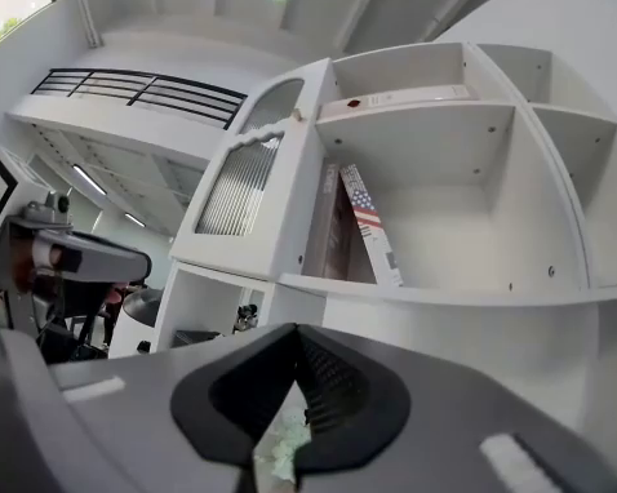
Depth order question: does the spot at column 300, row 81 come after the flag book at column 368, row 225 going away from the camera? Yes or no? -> Yes
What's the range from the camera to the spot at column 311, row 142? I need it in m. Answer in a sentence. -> The spot at column 311, row 142 sits 0.353 meters from the camera.
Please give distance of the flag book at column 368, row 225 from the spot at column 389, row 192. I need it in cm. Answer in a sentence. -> The distance separating the flag book at column 368, row 225 and the spot at column 389, row 192 is roughly 25.0 centimeters.
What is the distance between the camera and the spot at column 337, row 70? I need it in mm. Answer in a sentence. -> From the lens, the spot at column 337, row 70 is about 466 millimeters away.
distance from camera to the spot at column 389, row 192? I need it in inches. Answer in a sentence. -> Along the camera's viewing axis, the spot at column 389, row 192 is 19.8 inches out.
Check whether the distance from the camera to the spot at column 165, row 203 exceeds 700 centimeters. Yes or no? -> No
